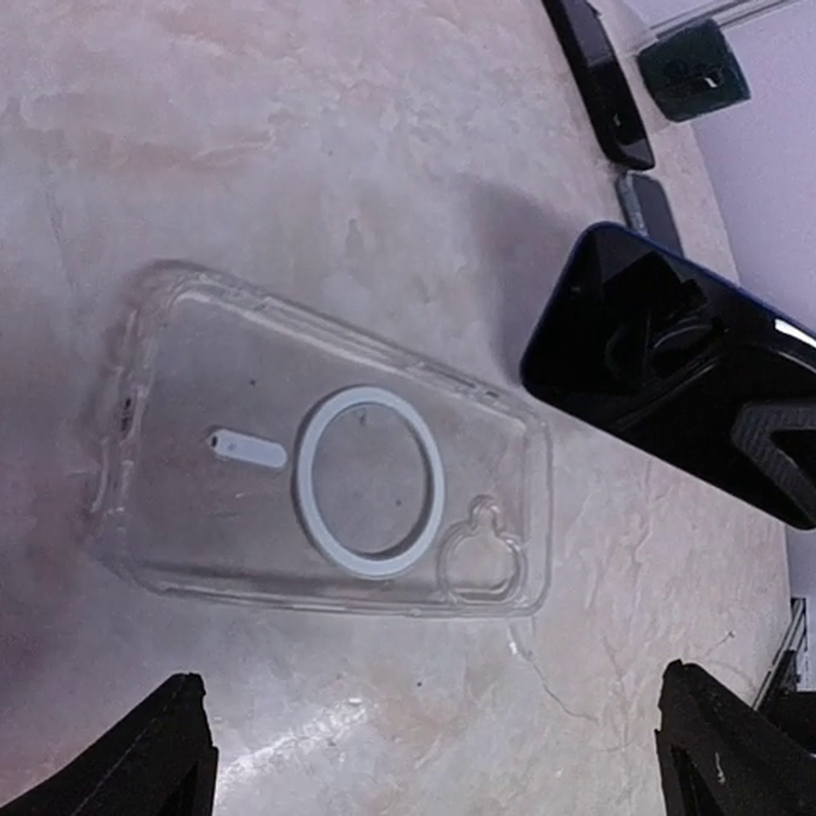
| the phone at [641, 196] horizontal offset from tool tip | 13.9cm to the right |
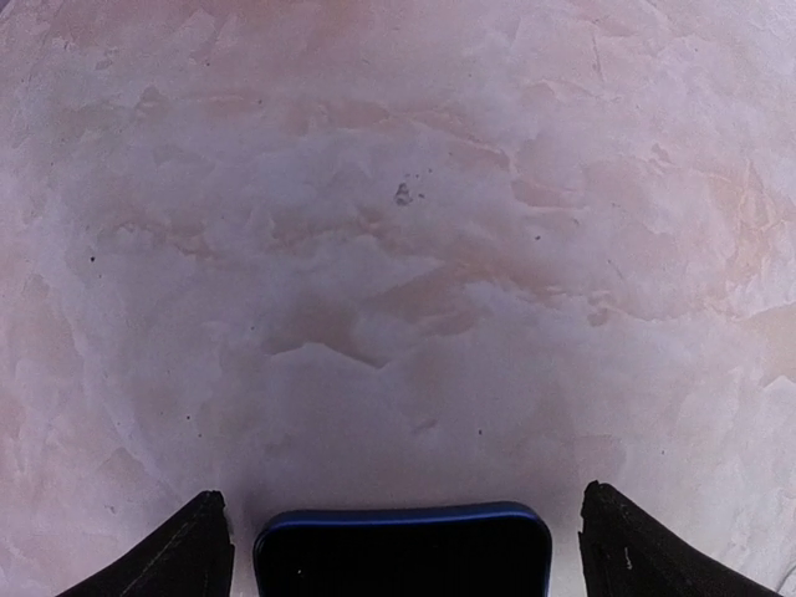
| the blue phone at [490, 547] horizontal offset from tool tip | 2.0cm to the right |
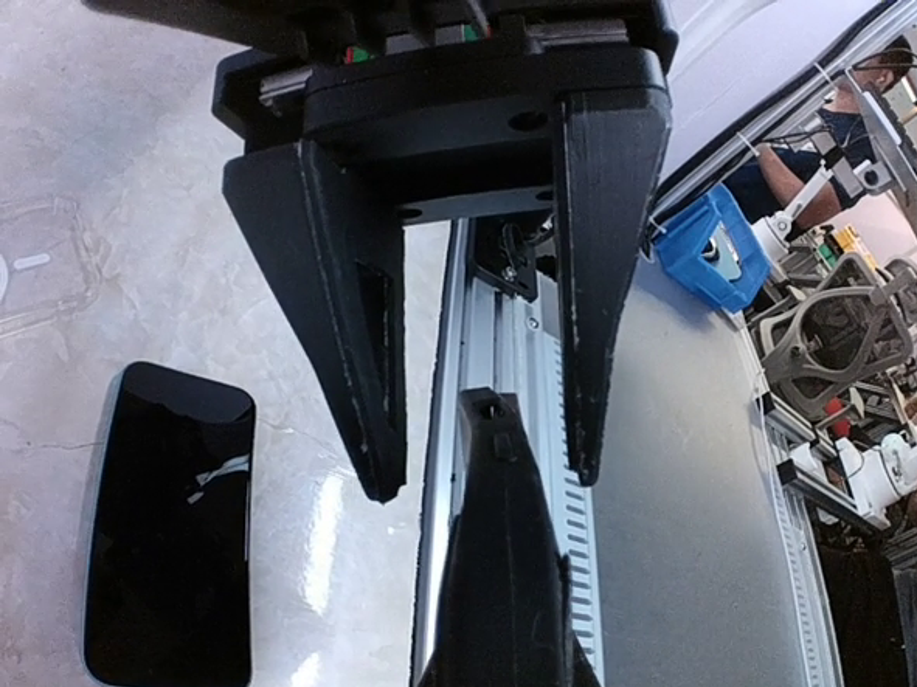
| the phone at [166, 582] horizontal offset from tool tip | 13.5cm to the left |
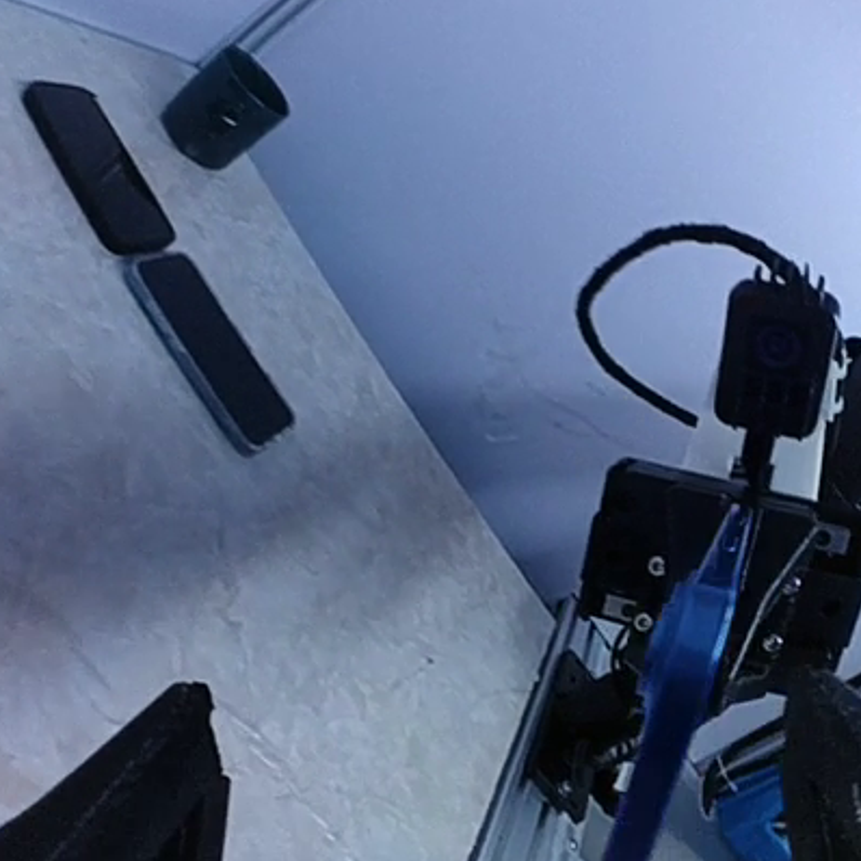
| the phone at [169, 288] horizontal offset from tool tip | 21.2cm to the left |
